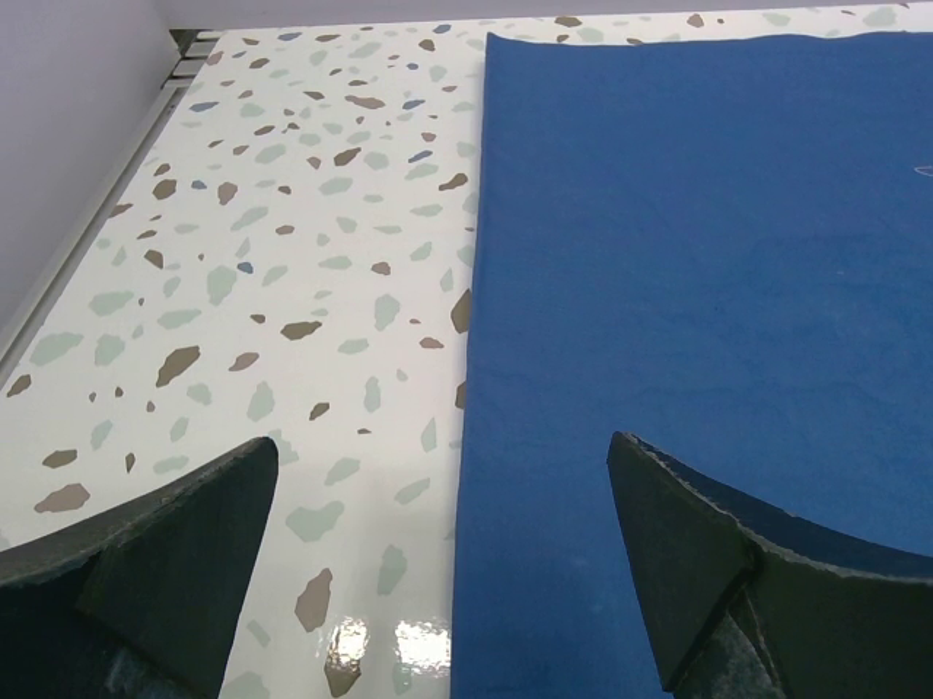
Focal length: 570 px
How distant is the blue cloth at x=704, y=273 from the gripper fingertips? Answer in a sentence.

The separation between the fingertips and the blue cloth at x=704, y=273 measures 18.0cm.

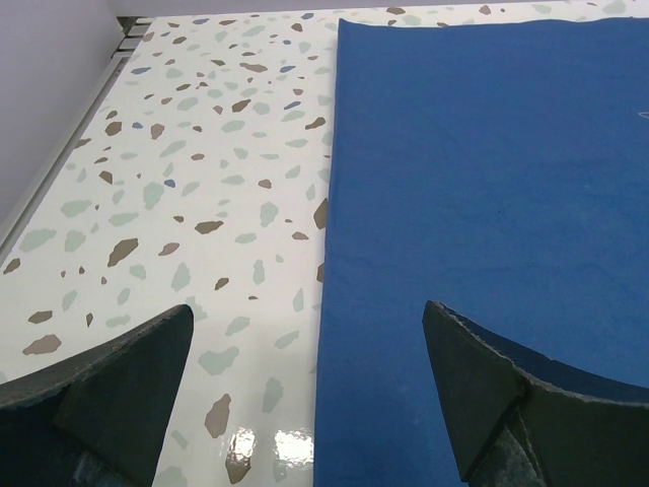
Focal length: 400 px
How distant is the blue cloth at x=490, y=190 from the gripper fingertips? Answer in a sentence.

The separation between the fingertips and the blue cloth at x=490, y=190 measures 17.7cm.

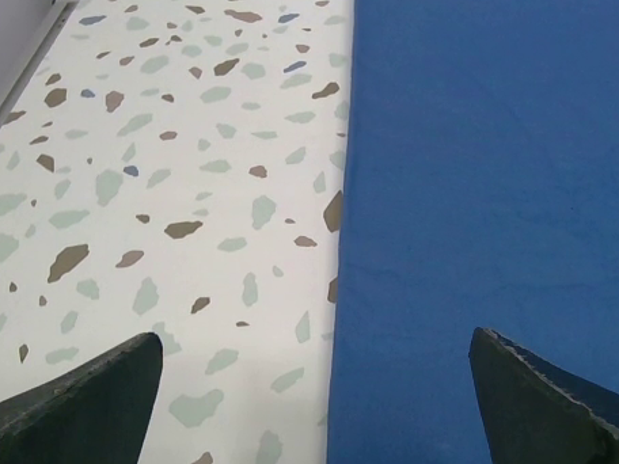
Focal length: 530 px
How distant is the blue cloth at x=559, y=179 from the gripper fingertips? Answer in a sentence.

The separation between the fingertips and the blue cloth at x=559, y=179 measures 17.7cm.

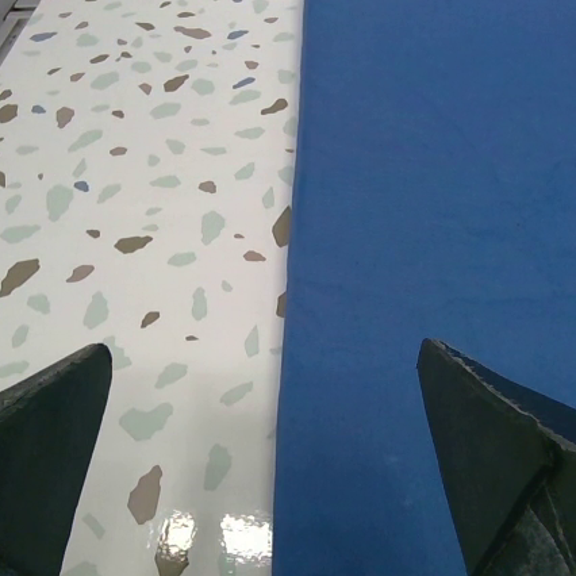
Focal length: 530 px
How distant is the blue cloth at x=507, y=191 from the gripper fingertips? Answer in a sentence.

The separation between the fingertips and the blue cloth at x=507, y=191 measures 18.0cm.

